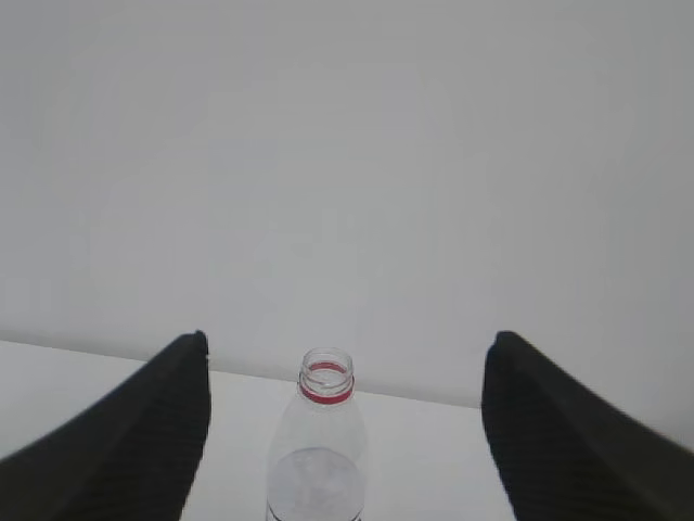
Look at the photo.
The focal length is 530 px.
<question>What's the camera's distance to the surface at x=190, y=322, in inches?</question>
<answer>The camera is 24.2 in from the surface at x=190, y=322.</answer>
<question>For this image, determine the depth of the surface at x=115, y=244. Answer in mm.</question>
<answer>578 mm, roughly.</answer>
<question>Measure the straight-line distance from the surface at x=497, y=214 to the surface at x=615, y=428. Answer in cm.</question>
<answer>About 45.0 cm.</answer>
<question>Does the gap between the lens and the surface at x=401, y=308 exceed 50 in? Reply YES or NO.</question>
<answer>NO</answer>
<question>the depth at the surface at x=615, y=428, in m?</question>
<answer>Approximately 0.079 m.</answer>
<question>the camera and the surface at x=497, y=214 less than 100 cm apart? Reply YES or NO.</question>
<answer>YES</answer>
